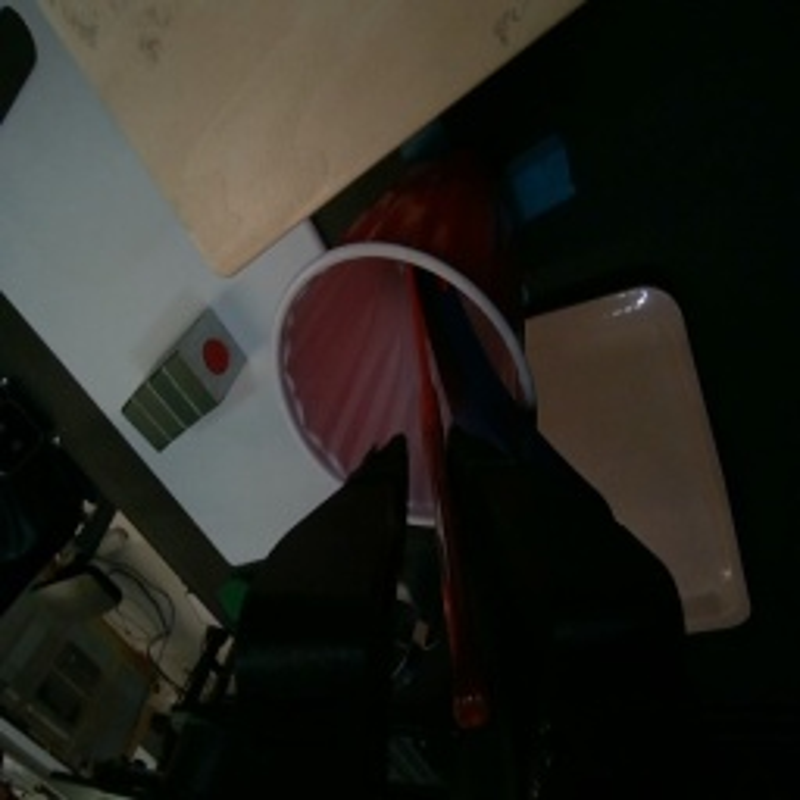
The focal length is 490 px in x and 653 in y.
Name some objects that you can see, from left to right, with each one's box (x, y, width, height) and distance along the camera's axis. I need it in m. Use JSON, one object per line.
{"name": "wooden board", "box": [41, 0, 540, 275], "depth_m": 0.136}
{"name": "pink cup", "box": [272, 241, 262, 284], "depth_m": 0.225}
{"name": "pink tray", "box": [525, 288, 225, 343], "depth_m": 0.263}

